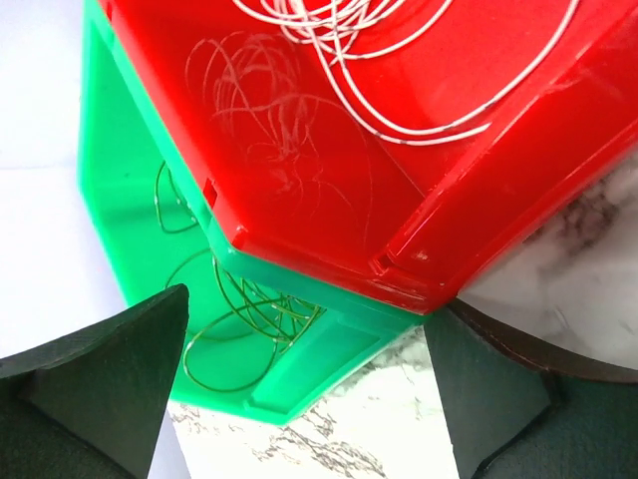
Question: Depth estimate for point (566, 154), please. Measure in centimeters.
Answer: 8.2cm.

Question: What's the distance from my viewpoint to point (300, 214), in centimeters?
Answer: 11.1cm.

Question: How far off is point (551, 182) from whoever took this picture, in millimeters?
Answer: 87mm.

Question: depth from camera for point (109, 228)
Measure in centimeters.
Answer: 21.5cm.

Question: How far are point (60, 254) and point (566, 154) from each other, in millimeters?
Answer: 613mm.

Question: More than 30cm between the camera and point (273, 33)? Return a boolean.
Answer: False

